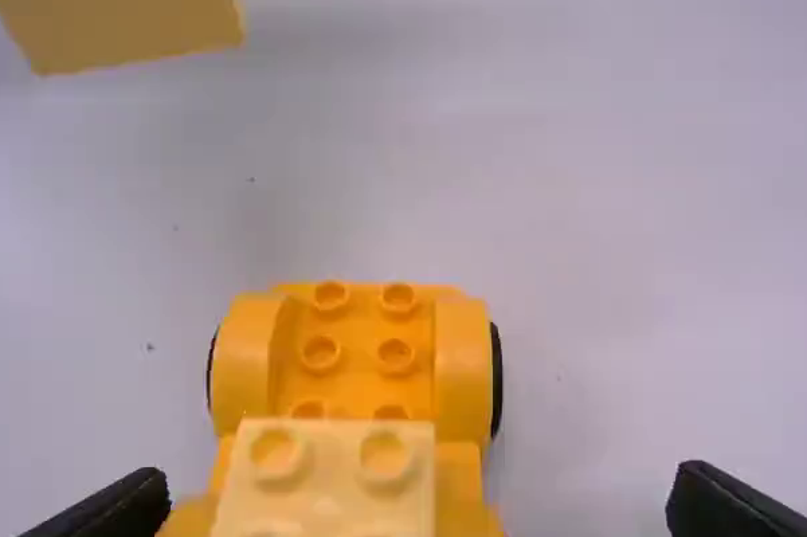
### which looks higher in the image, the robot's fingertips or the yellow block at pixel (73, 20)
the yellow block at pixel (73, 20)

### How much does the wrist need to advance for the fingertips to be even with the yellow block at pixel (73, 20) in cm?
1.2

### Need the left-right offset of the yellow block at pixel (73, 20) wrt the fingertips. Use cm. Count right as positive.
-4.9

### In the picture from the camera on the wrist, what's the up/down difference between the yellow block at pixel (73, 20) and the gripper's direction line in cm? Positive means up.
7.6

